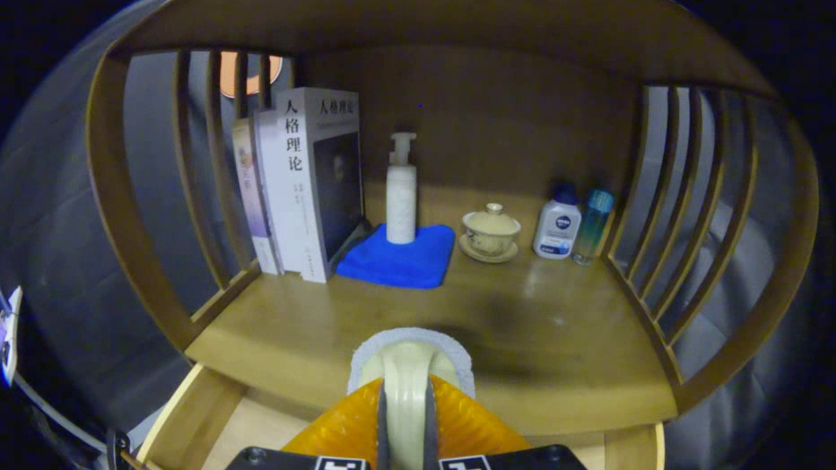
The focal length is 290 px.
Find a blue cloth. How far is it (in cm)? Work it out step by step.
Pixel: (396, 265)
Endpoints: (345, 255), (450, 257)
Apparent size = √((450 - 345)² + (257 - 255)²) = 105 px
Physical size ≈ 13.4 cm
Distance = focal length × physical size / apparent size = 290 × 13.4 / 105 = 37.0 cm
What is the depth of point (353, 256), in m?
0.36
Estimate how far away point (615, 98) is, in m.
0.27
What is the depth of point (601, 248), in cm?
41.1
